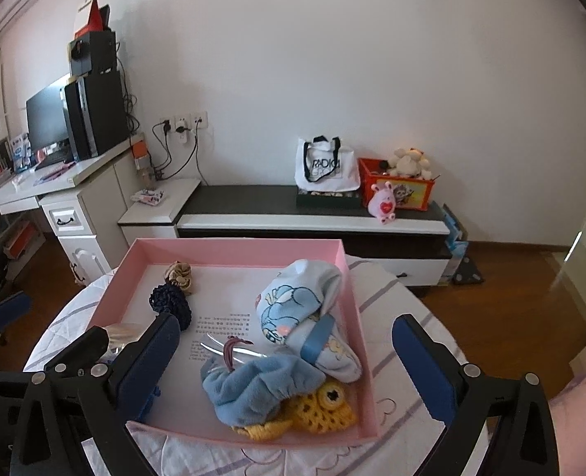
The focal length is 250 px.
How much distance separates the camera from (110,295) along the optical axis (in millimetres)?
244

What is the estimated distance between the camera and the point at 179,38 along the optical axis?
811 mm

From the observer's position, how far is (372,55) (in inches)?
34.60

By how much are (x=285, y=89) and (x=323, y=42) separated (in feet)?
0.940

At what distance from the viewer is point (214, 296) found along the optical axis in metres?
0.300

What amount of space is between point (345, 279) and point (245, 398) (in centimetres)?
18.1

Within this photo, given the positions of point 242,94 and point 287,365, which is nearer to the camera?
point 287,365

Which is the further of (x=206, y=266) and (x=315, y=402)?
(x=206, y=266)

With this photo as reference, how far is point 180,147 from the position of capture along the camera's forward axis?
114.4cm

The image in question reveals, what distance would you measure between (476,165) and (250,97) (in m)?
1.274

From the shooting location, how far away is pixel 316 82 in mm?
976

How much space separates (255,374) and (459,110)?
142.3cm

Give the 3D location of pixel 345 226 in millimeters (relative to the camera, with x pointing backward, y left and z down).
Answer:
(-994, -208, -48)

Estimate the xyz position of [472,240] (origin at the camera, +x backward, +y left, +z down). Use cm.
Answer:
(-145.7, -126.0, 1.3)

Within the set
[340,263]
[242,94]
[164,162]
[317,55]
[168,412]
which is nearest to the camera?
[168,412]

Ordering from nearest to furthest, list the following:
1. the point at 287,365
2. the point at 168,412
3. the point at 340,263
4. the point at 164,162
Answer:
1. the point at 287,365
2. the point at 168,412
3. the point at 340,263
4. the point at 164,162

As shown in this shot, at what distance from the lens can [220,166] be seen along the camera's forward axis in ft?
4.015

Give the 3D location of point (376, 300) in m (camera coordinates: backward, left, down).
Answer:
(-0.298, -0.104, 0.078)

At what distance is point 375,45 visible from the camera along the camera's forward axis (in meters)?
0.847

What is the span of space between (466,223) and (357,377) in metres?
1.628

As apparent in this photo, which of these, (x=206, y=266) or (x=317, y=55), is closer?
(x=206, y=266)

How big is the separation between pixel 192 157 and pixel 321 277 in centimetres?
118.3

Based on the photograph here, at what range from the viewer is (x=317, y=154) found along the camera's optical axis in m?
1.066
